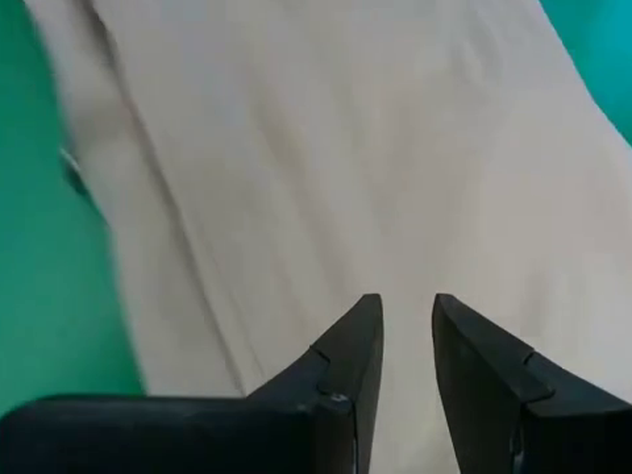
[request] Tell me if the surface at (54, 324) is farther away than the surface at (612, 202). (Y/N)
[reply] N.
[request] Looking at this photo, what's the depth of the surface at (341, 329) in cm?
[reply] About 8.2 cm.
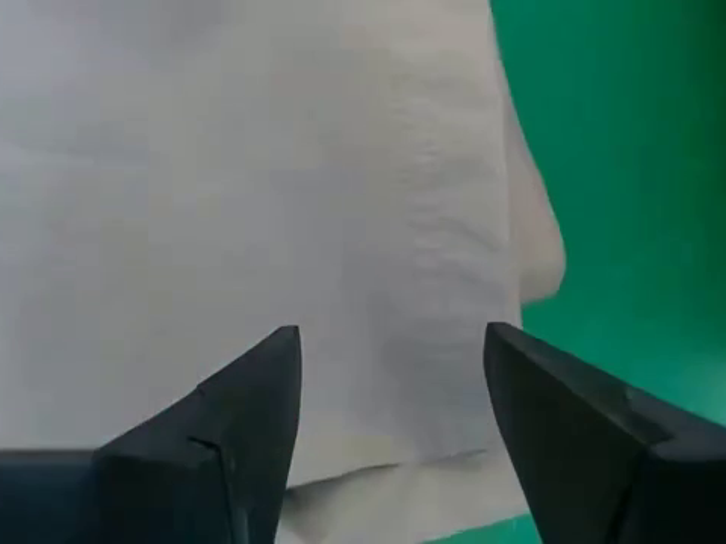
[request] Tell me if the surface at (664, 192) is farther away than the surface at (59, 106). (Y/N)
[reply] Y.
[request] Looking at this photo, what's the depth of the surface at (672, 432) in cm?
[reply] About 6.2 cm.
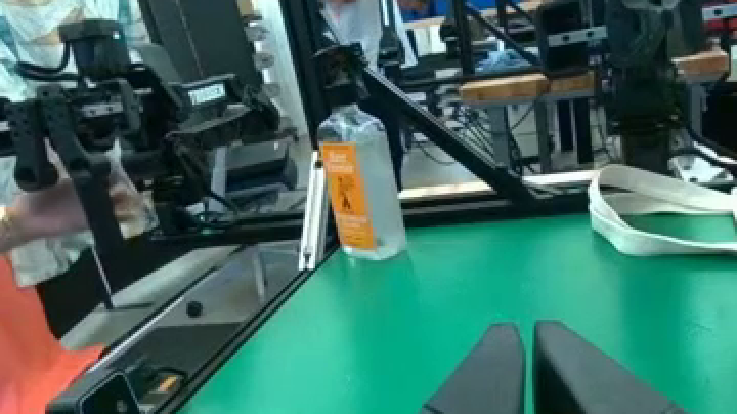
[request] Tell me if the surface at (441, 224) is farther away than the surface at (285, 410). (Y/N)
[reply] Y.
[request] Looking at this photo, what's the depth of the surface at (330, 80) in cm?
[reply] About 69.4 cm.
